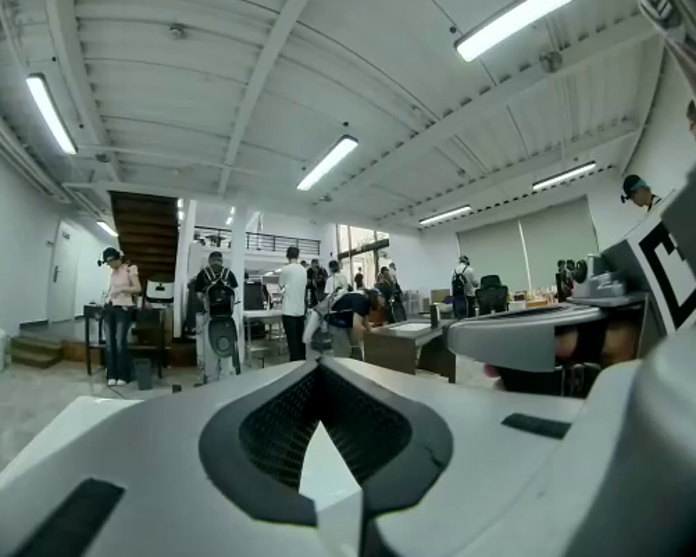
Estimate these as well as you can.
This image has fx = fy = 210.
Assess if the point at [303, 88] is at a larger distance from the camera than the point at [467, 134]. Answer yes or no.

no

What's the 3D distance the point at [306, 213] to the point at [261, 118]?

2.32 m

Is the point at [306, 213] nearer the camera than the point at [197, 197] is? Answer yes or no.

no

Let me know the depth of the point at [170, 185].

2.33 m

